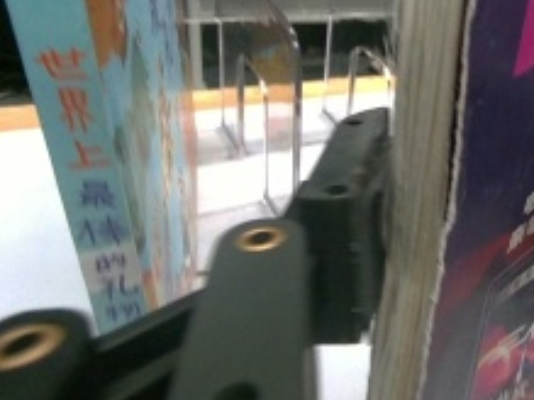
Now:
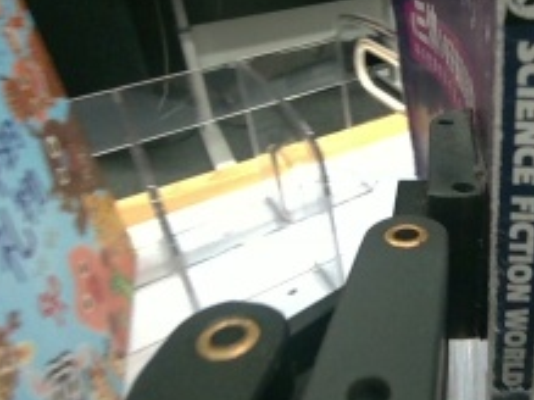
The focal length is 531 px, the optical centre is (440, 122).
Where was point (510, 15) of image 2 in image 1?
moved
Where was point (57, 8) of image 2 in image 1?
out of view
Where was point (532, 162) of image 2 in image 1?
moved
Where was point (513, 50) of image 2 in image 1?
moved
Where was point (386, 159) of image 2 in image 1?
hidden
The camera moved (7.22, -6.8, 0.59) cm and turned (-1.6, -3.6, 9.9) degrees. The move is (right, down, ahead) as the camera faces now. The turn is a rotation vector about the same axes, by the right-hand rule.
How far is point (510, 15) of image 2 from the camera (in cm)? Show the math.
Same point in image 1: it moved, so can't triangulate
Depth by eye: about 5.2 cm
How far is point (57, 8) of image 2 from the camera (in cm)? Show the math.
Same point in image 1: out of view, so can't triangulate
Depth by eye: about 142.7 cm
